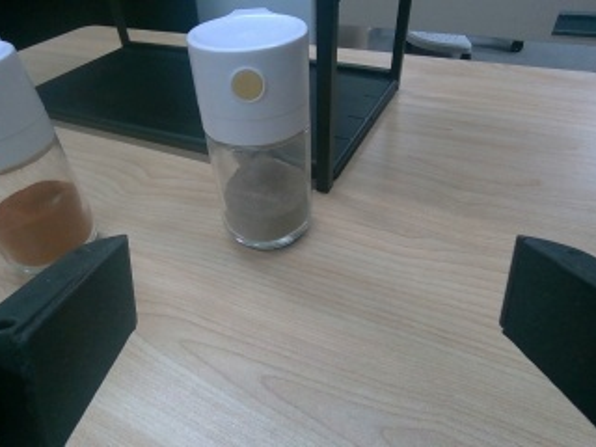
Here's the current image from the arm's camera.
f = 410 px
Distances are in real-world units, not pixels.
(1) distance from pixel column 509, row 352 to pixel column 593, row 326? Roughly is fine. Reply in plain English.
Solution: Measured in 3D, the distance from pixel column 509, row 352 to pixel column 593, row 326 is 16 centimeters.
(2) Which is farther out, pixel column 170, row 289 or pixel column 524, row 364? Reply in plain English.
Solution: Ranking pixel column 170, row 289 and pixel column 524, row 364 by depth, the farther comes out as pixel column 170, row 289.
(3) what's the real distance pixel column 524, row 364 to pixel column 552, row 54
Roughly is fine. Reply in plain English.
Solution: Between pixel column 524, row 364 and pixel column 552, row 54, the distance is 227 centimeters.
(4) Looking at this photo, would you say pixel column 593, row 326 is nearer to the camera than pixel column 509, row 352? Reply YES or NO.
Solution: YES
